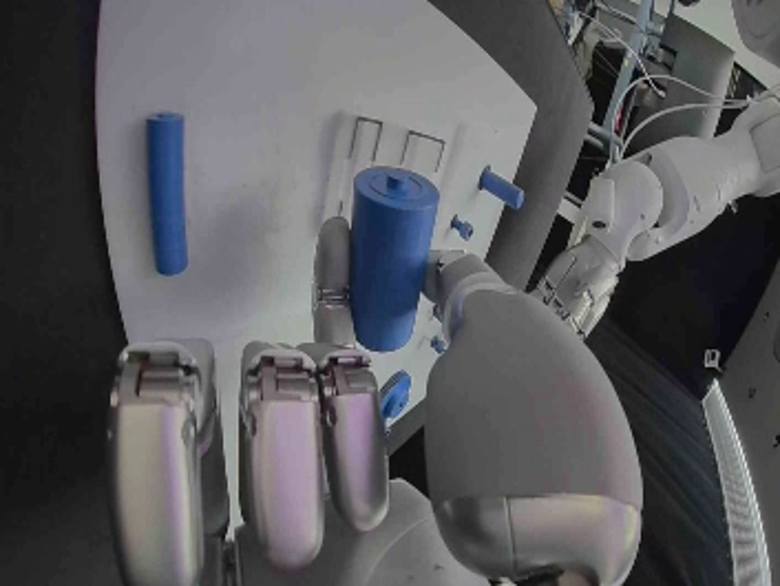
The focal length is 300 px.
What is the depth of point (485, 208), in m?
0.305
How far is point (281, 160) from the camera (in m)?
0.132
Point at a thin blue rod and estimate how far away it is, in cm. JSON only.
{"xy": [166, 193], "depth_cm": 8.7}
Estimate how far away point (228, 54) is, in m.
0.091
